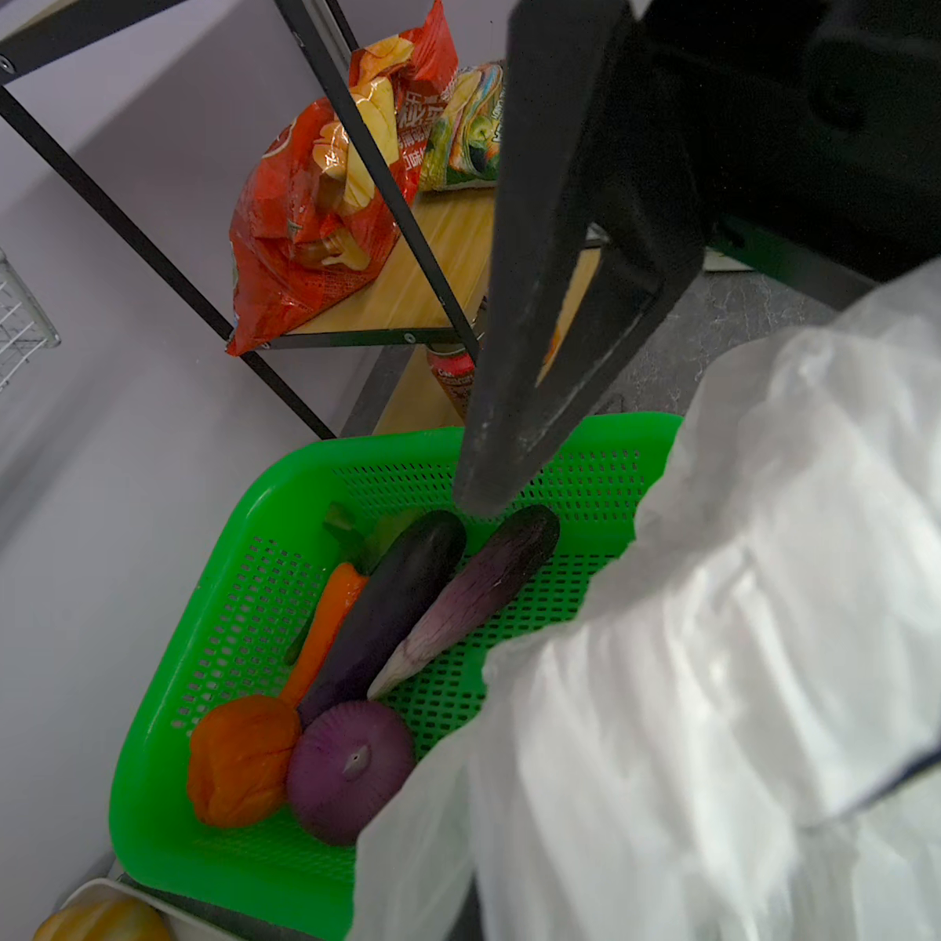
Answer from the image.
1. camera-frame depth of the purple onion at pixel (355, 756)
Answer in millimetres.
The camera is 311 mm from the purple onion at pixel (355, 756).
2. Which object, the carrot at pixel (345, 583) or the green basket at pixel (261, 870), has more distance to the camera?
My answer is the carrot.
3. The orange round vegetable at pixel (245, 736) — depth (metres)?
Somewhere near 0.318 m.
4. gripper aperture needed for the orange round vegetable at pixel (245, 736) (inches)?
I'd say 2.3 in.
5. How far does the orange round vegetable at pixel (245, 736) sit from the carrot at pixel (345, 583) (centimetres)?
It comes to 11.5 cm.
